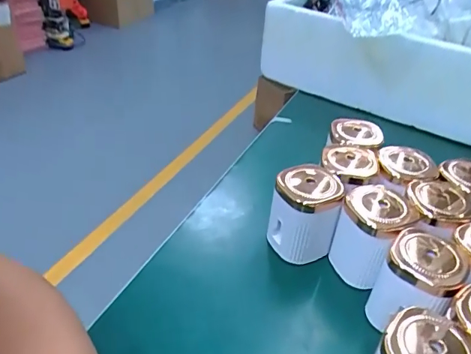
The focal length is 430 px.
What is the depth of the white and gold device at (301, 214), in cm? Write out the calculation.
Edges: (304, 164), (304, 264)
True size ~ 9.5 cm
Apparent size = 264 - 164 = 100 px
Distance from the camera = focal length * true size / apparent size = 430 * 9.5 / 100 = 40.9 cm
